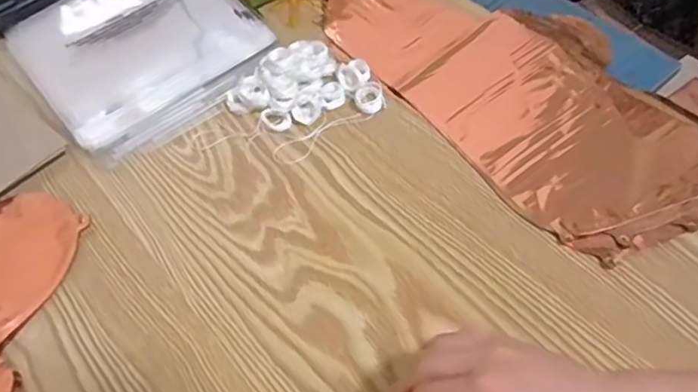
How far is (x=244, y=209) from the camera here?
1.633 feet

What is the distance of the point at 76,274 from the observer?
0.484 metres

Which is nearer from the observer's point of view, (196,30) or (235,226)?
(235,226)

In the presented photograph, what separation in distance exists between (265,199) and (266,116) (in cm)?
8.6

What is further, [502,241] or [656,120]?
[656,120]

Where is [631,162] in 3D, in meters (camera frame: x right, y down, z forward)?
(0.229, -0.028, 0.480)

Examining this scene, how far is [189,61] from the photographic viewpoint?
0.600m

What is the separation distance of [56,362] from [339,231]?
0.221 m

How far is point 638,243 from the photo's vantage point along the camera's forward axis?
0.440 m

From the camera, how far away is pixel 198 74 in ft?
1.939

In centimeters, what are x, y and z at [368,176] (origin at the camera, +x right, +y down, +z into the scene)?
(1.7, -1.8, 50.7)

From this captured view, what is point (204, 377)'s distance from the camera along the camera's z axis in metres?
0.425

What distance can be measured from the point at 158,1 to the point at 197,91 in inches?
5.45

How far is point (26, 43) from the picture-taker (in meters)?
0.630

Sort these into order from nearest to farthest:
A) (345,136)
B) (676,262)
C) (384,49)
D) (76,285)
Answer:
(676,262), (76,285), (345,136), (384,49)

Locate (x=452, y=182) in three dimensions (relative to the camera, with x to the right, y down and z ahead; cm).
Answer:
(8.5, -1.2, 49.1)

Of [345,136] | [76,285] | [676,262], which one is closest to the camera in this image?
[676,262]

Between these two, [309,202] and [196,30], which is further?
[196,30]

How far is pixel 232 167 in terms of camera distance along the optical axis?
0.527m

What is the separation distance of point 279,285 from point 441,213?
0.450 feet

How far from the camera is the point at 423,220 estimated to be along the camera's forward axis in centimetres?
47.6

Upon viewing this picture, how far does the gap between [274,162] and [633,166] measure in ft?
0.979

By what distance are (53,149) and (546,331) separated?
455 millimetres
